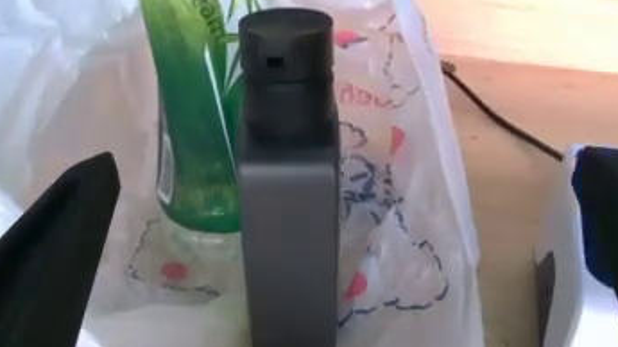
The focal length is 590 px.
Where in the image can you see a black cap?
(287, 47)

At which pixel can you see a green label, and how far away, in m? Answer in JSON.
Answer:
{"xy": [192, 68], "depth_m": 0.225}

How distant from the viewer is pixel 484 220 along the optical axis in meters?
0.341

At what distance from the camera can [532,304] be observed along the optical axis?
0.918 feet

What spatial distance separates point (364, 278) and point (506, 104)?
285 millimetres

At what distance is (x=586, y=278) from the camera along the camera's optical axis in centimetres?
20.5

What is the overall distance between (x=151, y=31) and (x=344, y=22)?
0.568ft

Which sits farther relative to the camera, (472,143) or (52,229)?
(472,143)

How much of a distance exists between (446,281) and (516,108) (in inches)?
10.88

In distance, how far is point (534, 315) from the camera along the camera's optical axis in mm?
274

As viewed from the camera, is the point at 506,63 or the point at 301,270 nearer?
the point at 301,270

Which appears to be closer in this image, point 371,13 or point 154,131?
point 154,131

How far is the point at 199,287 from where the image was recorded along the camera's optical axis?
10.20 inches

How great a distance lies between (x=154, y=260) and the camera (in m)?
0.269

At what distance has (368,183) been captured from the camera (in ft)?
1.071

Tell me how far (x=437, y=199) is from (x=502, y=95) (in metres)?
0.242

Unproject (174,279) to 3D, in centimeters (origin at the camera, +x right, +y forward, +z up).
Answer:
(-6.0, 26.3, -4.8)

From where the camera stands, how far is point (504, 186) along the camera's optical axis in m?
0.376

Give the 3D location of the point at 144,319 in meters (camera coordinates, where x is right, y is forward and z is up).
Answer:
(-0.064, 0.226, -0.057)
